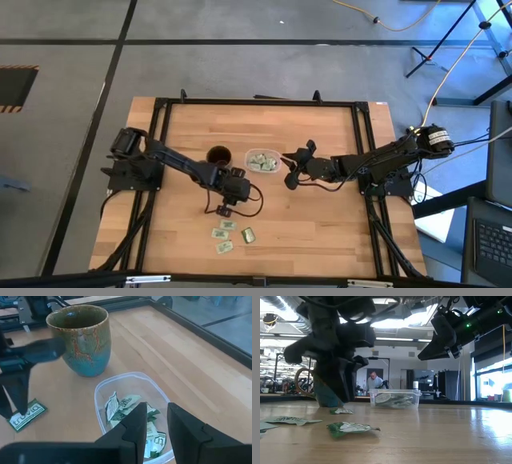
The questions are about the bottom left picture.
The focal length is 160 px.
In the tool frame, where vertically is the mug seen at (80, 338) compared with the gripper's line of pointing? Up by 0.037 m.
How far forward must the end effector still travel before its fingertips come level with the mug seen at (80, 338)? ~0.158 m.
does the gripper need to shift left to line up with the mug seen at (80, 338)
Return a boolean. True
